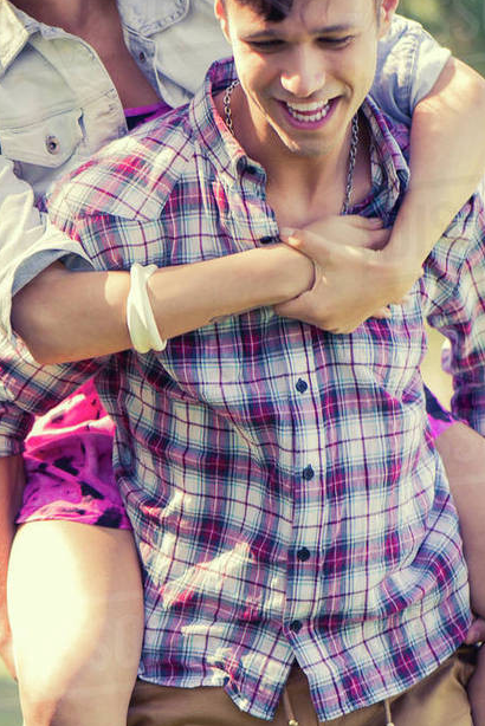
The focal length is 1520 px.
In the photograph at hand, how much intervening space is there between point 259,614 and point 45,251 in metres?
0.58

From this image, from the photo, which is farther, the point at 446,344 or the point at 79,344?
the point at 446,344

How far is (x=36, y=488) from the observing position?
2.33m

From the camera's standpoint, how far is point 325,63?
77.1 inches

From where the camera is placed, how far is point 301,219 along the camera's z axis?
7.02 feet

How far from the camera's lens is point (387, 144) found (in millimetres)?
2173

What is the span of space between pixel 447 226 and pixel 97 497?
2.13 feet

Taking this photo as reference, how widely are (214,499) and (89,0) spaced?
937 mm

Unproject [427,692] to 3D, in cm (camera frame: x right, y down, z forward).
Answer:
(27, 47, 218)

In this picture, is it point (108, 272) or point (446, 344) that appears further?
point (446, 344)

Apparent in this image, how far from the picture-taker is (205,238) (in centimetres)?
211

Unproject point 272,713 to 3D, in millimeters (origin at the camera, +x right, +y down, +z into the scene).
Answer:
(41, 482, 2089)

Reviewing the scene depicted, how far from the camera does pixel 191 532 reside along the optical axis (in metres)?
2.12

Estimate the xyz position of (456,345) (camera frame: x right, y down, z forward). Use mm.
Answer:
(343, -28, 2452)

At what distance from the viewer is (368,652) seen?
2139mm

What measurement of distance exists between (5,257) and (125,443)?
338mm

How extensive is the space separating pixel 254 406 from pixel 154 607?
0.34 m

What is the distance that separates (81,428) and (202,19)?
26.7 inches

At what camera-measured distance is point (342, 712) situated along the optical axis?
209 cm

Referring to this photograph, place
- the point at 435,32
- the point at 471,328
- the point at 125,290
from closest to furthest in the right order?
the point at 125,290, the point at 471,328, the point at 435,32

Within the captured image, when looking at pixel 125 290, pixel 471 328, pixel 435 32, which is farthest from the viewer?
pixel 435 32

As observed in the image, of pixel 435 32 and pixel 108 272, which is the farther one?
pixel 435 32

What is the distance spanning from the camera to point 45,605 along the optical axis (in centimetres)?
211
